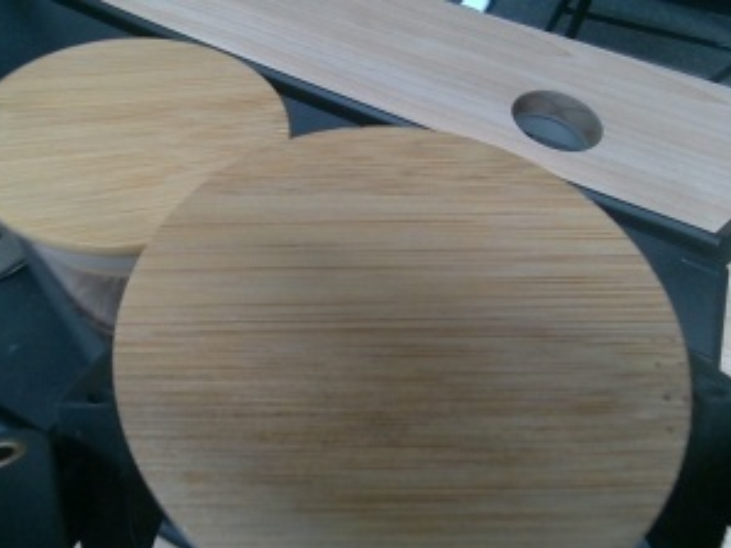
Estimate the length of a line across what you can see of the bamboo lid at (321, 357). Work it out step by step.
Actual size ≈ 6.1 cm
Endpoints: (113, 357), (685, 357)
Size in pixels = 685 − 113 = 572 px
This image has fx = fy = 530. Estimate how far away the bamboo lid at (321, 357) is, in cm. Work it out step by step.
Distance = focal length × actual size / size in pixels = 530 × 6.1 / 572 = 5.7 cm
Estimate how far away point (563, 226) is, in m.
0.065
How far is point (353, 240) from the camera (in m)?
0.064
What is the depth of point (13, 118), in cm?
11.3
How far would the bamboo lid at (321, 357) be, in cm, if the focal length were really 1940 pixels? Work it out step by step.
Distance = focal length × actual size / size in pixels = 1940 × 6.1 / 572 = 20.7 cm
